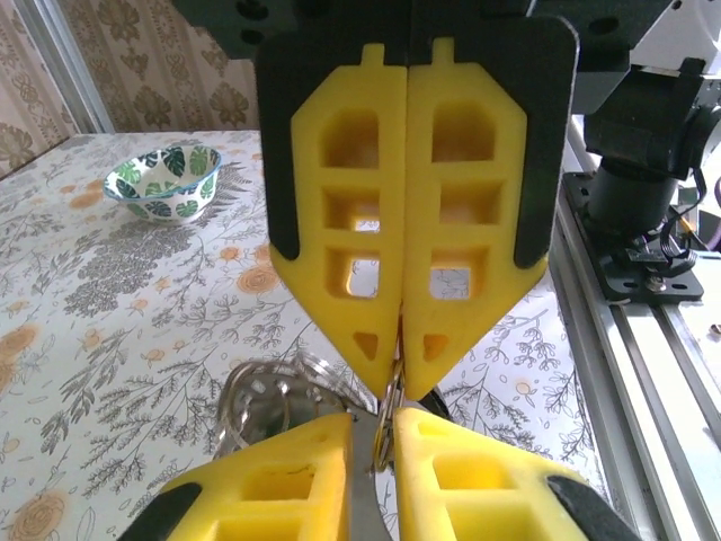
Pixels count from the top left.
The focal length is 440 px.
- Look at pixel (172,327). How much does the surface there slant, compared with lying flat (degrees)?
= 0
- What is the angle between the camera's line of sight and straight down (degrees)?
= 51
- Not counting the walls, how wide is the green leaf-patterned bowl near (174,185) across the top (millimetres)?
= 110
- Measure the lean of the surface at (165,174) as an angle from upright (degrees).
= 26
